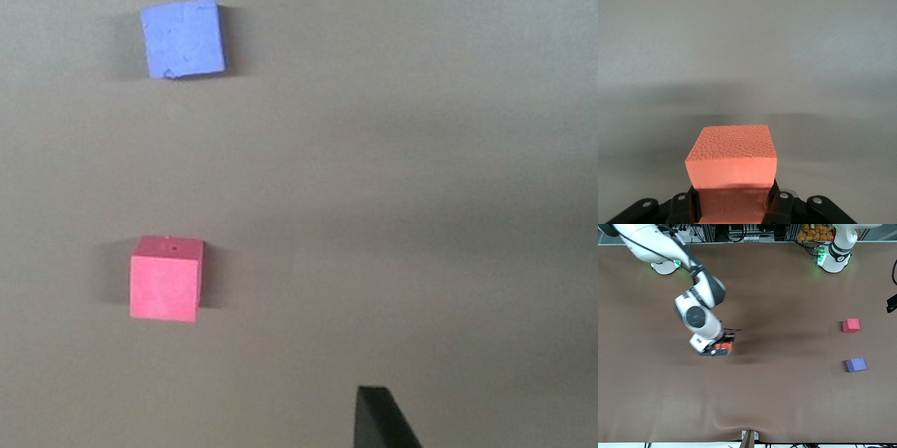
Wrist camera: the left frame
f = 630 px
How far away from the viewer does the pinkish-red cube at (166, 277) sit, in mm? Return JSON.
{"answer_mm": 559}
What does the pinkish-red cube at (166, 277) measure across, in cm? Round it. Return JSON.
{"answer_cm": 6}
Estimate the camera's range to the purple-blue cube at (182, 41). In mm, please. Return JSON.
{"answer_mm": 516}
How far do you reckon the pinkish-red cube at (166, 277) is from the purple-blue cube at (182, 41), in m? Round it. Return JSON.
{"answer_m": 0.20}
